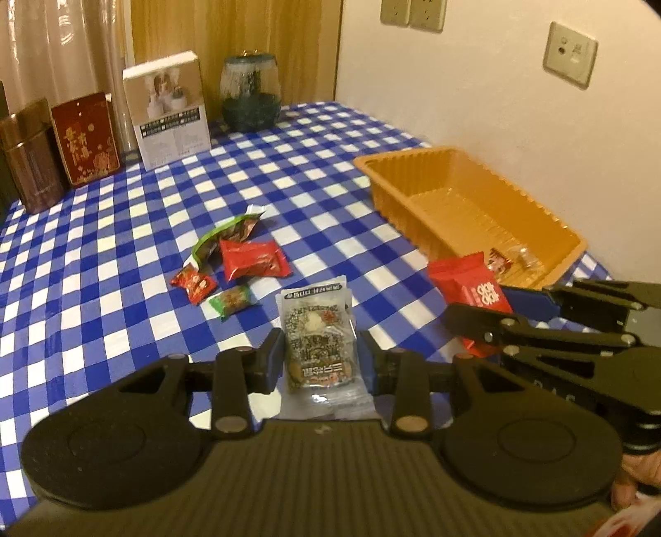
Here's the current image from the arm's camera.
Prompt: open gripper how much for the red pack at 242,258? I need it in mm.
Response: Roughly 35 mm

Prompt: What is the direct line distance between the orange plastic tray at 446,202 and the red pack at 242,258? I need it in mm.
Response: Roughly 312 mm

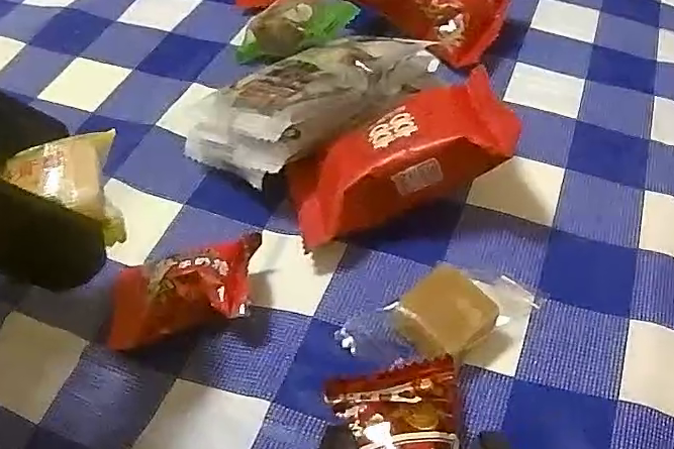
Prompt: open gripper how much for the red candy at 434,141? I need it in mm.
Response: Roughly 28 mm

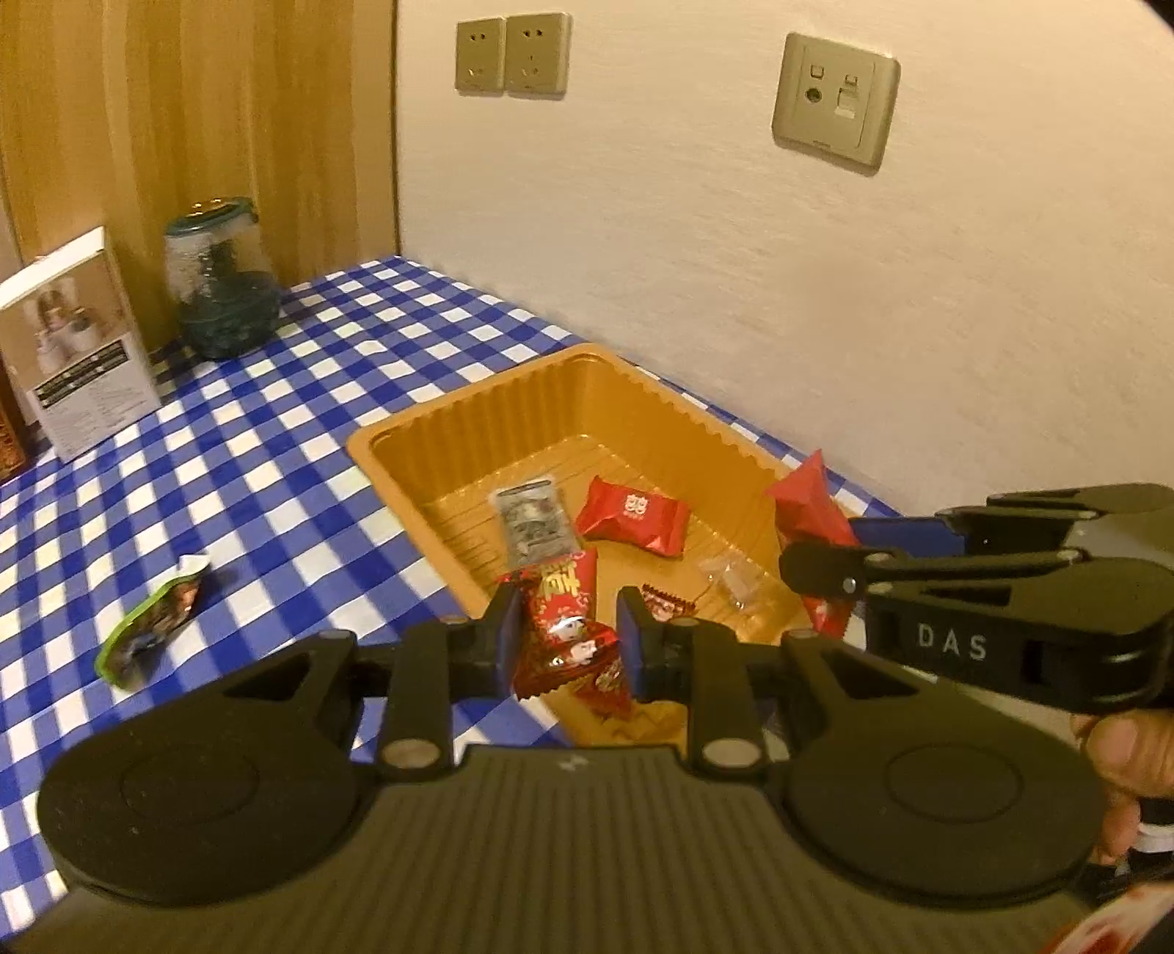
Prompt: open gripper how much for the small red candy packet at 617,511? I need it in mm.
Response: Roughly 36 mm

